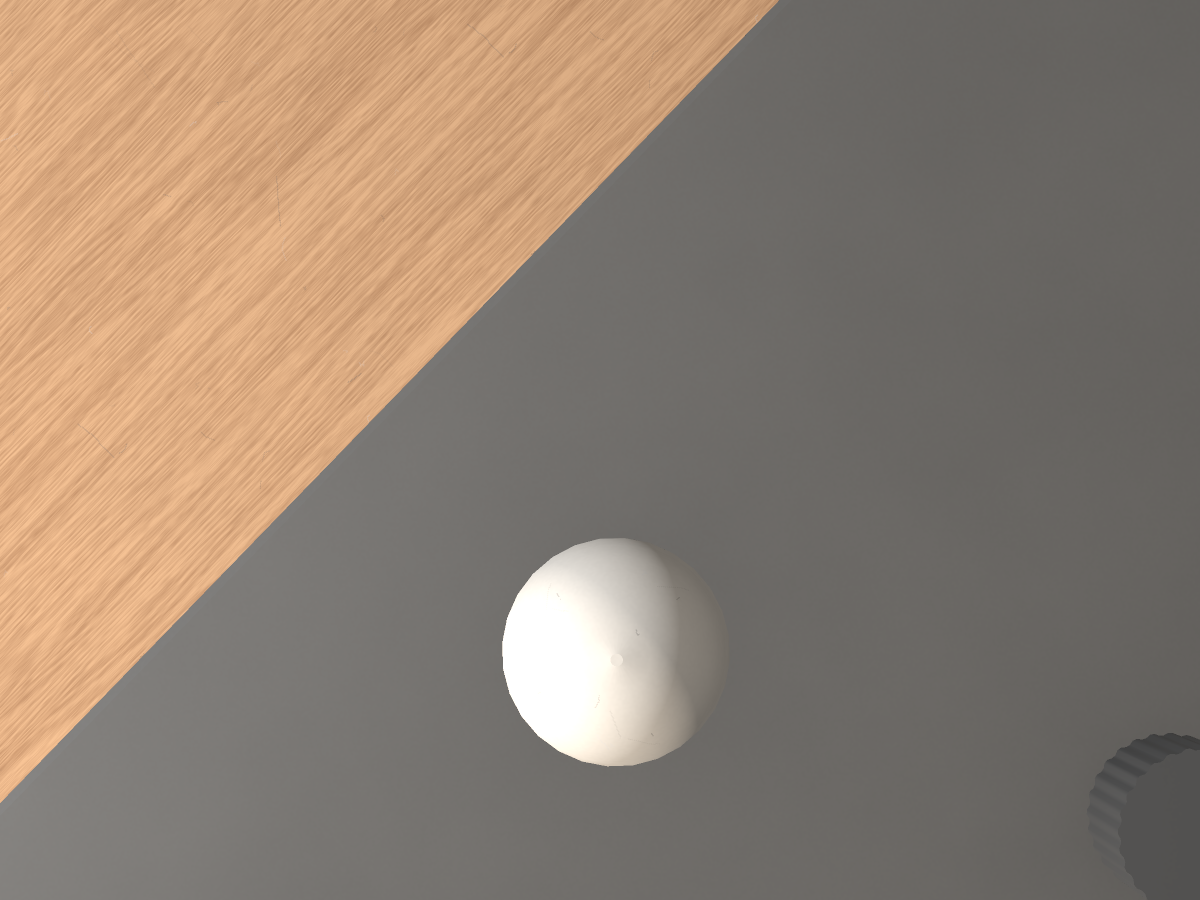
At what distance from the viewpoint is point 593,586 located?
0.351 meters

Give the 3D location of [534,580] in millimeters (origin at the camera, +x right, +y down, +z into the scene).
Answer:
(-12, 24, 361)

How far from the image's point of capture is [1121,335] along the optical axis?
390 millimetres

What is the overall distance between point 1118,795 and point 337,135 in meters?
0.889

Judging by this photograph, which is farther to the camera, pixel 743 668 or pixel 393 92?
pixel 393 92

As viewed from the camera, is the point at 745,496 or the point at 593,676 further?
the point at 745,496

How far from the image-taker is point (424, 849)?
1.272ft

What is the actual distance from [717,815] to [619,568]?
0.065 m

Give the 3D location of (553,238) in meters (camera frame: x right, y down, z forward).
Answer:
(-0.009, -0.043, 0.392)

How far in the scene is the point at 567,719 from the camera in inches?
13.82

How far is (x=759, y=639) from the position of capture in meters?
0.389

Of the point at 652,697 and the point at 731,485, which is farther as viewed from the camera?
the point at 731,485

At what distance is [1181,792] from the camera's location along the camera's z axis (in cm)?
36.4

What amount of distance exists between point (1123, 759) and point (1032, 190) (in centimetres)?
11.4

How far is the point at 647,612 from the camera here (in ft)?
1.144

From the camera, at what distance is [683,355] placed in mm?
390

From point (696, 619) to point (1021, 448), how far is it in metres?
0.082
